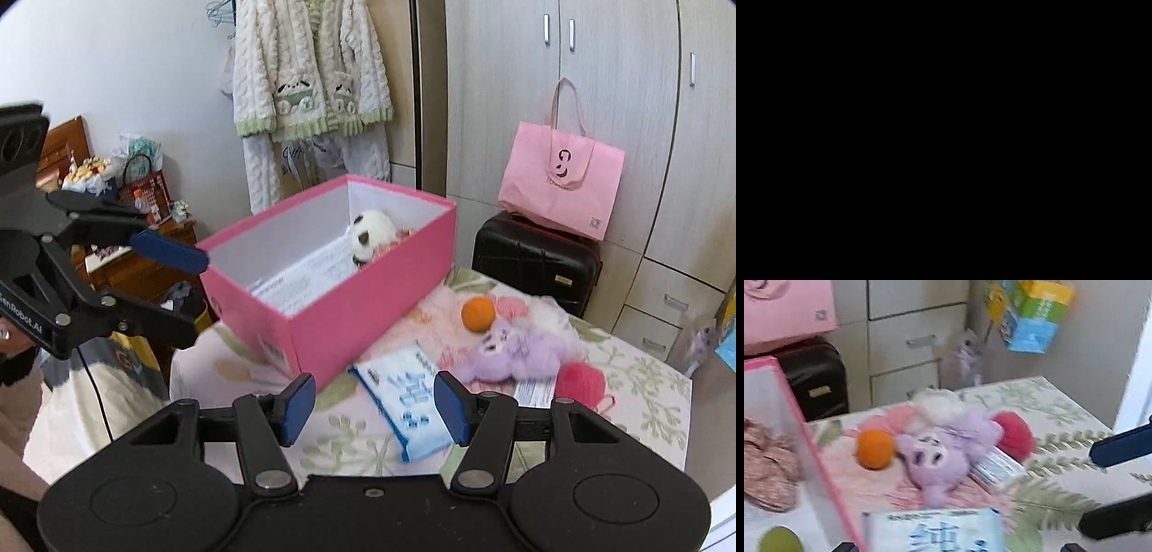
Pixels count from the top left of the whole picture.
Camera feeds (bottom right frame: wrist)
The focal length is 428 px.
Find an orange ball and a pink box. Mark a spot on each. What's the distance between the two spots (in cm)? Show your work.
Orange ball: pixel (876, 448), depth ≈ 43.9 cm
Pink box: pixel (811, 455), depth ≈ 30.6 cm
Difference across the image ≈ 2.6 cm
Depth difference = 43.9 − 30.6 = 13.3 cm
Distance = √(difference across the image² + depth difference²) = √(2.6² + 13.3²) = 13.6 cm
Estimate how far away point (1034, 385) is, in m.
0.638
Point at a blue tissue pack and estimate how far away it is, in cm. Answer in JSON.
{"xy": [935, 548], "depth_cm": 35.1}
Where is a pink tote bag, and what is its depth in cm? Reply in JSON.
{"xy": [764, 288], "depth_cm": 82.1}
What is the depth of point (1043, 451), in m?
0.502
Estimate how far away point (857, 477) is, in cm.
44.1
